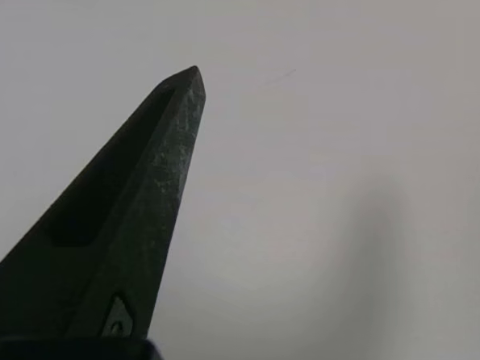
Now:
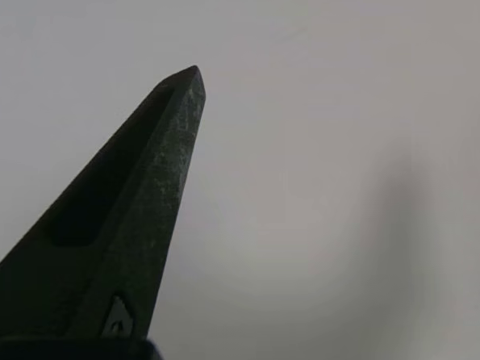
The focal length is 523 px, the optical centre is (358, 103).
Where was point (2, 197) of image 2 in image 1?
[11, 222]
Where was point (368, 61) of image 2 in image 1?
[362, 97]
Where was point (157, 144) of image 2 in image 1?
on the gripper
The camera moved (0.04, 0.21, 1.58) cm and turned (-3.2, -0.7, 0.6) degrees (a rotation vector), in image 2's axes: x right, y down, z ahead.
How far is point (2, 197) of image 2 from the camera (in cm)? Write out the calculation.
Same point in image 1: (11, 222)
Lens distortion: too large to triangulate
Depth by eye ≈ 23.4 cm
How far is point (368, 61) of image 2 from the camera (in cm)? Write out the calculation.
Same point in image 1: (362, 97)
Lens distortion: small
Without the rotation = (362, 97) rotated by (3.2, 0.7, -0.6) degrees = (368, 68)
Parallax in y = 68 - 61 = 7 px, too small to triangulate
Depth by eye ≈ 23.6 cm
